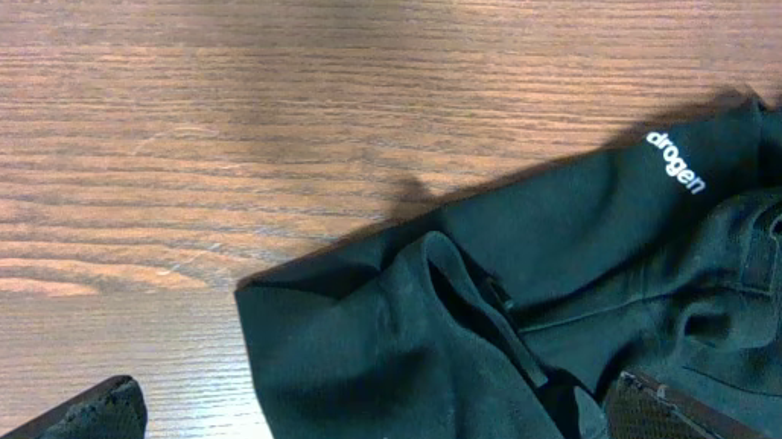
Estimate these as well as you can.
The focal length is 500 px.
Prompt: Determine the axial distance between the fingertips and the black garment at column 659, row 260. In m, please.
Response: Around 0.17 m forward.

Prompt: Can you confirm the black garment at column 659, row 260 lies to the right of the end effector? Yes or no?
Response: Yes.

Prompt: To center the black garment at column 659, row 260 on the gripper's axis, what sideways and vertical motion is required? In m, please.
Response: The gripper should go 0.16 m right and 0.07 m down.

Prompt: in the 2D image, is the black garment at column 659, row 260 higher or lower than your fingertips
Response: In the 2D image, the black garment at column 659, row 260 appears higher than the fingertips.

